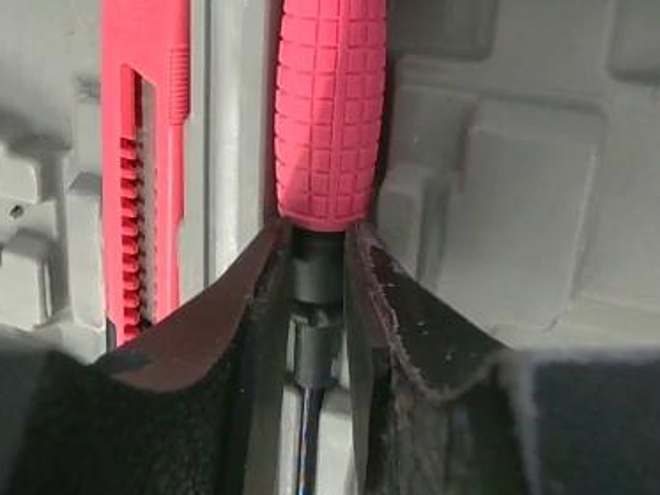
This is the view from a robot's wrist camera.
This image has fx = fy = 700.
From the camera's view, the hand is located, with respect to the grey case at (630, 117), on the left.
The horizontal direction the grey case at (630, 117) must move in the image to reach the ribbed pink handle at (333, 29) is left.
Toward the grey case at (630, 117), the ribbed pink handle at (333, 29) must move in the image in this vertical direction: down.
